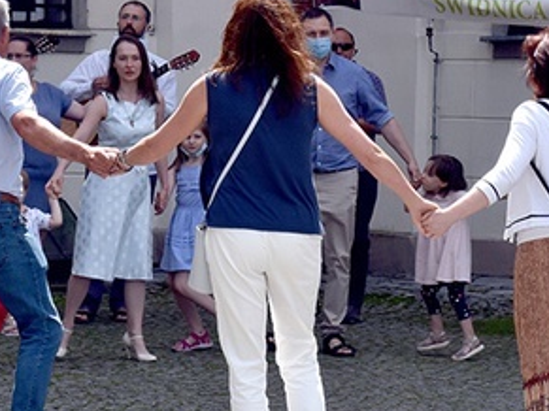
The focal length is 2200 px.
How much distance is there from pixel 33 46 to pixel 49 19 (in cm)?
398

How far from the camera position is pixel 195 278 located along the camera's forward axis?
8.67 meters

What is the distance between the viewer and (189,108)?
7.22 m

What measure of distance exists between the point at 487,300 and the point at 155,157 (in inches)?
277

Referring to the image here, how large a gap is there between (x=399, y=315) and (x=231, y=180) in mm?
6596

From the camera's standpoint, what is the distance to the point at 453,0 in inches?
516

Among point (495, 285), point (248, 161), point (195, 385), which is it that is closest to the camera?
point (248, 161)

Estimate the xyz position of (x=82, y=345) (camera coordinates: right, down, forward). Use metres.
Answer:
(-1.04, 0.76, 11.84)

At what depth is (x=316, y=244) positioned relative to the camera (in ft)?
23.8

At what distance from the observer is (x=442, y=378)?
10.8 m

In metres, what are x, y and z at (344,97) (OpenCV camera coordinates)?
(0.37, -0.58, 11.72)

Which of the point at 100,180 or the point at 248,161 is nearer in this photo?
the point at 248,161

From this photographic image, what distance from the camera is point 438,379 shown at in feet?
35.2

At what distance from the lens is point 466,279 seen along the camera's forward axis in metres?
11.6

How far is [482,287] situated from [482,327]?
1635 mm

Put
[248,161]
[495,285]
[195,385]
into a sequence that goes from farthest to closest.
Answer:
1. [495,285]
2. [195,385]
3. [248,161]

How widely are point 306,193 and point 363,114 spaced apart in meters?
4.56

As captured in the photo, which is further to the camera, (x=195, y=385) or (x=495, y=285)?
(x=495, y=285)

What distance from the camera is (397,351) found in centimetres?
1188

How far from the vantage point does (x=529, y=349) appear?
7.64 metres

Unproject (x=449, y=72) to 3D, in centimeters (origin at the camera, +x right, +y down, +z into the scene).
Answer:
(125, -95, 1572)

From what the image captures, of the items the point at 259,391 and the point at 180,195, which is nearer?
the point at 259,391

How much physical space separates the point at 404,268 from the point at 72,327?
4.50m
